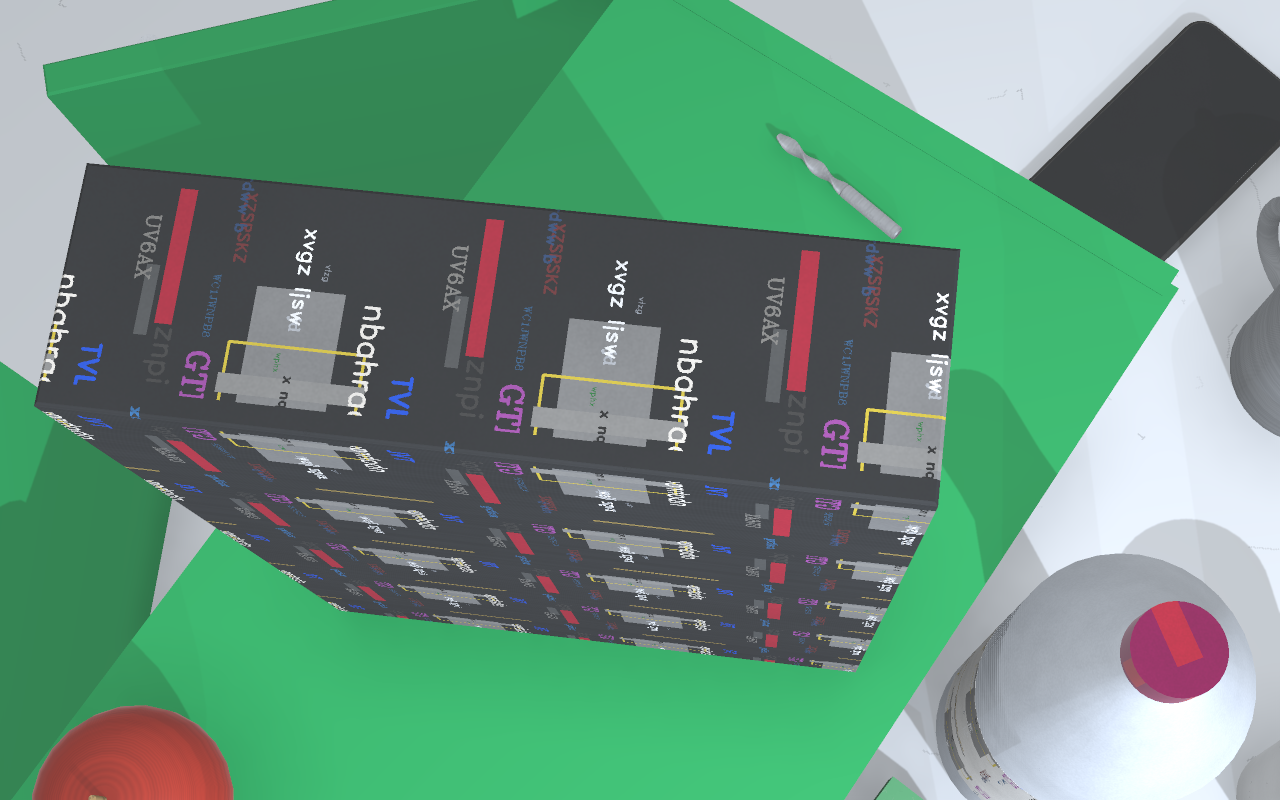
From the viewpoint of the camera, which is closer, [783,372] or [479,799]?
[783,372]

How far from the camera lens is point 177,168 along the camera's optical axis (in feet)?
2.638

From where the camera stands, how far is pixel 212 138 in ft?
2.571

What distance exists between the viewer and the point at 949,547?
25.58 inches

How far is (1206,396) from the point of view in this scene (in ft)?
2.937

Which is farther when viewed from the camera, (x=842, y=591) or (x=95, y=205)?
(x=842, y=591)

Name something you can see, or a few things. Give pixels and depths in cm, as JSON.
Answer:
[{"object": "phone", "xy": [1171, 141], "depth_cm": 92.2}, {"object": "bottle", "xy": [1101, 689], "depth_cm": 59.0}]

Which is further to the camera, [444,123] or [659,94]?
[444,123]

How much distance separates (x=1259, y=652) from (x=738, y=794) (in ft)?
1.141

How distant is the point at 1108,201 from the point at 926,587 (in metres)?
0.344

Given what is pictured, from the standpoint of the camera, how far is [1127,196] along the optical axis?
916 millimetres

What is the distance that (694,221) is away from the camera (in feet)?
2.255

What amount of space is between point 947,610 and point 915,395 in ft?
0.965

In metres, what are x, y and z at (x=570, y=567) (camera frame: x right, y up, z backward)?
(-0.019, -0.046, -0.492)

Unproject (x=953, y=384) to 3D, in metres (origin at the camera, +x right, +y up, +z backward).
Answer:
(0.115, 0.006, -0.665)

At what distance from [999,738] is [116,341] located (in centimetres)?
40.5

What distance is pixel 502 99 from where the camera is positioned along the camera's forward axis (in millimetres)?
807

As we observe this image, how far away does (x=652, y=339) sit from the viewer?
371 millimetres
